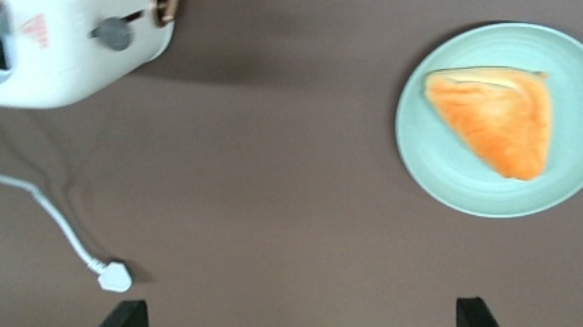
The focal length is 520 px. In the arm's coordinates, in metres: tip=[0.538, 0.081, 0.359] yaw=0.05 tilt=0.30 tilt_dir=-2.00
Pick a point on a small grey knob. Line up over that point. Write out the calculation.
Small grey knob: pixel (111, 34)
Going straight down, the gripper lands at: (384, 23)
Offset right in the image: about -0.182 m
Offset up in the image: about 0.025 m, ignoring height (the point only appears below the landing spot because of the viewpoint)
Image right, in the arm's axes = (cos(yaw), sin(yaw)) = (cos(0.05), sin(0.05)) = (0.999, 0.050)
Image up, in the arm's axes = (-sin(yaw), cos(yaw)) = (-0.050, 0.999)
Move = offset right * image right + offset up * image up = -0.182 * (0.999, 0.050) + 0.025 * (-0.050, 0.999) = (-0.183, 0.016) m
New position = tip + move = (0.538, 0.081) + (-0.183, 0.016) = (0.355, 0.097) m
Length of the move = sqrt((-0.183)^2 + 0.016^2) = 0.184 m
Lined up before the move (within 0.02 m)? 0.184 >= 0.02, so no
